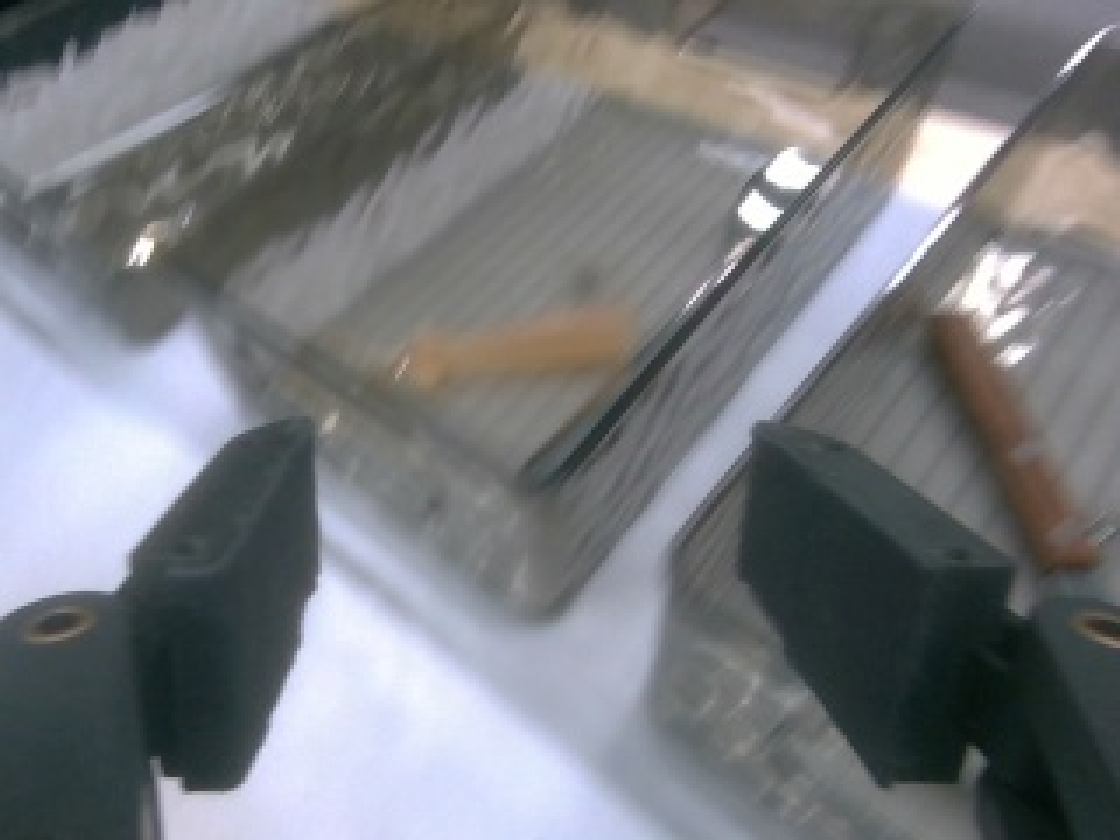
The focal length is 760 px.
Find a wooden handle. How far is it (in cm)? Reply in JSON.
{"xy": [582, 341], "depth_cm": 27.2}
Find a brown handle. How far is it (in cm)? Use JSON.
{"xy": [1051, 523], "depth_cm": 21.3}
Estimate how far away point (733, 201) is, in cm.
33.5
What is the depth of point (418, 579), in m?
0.242
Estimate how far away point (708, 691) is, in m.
0.171
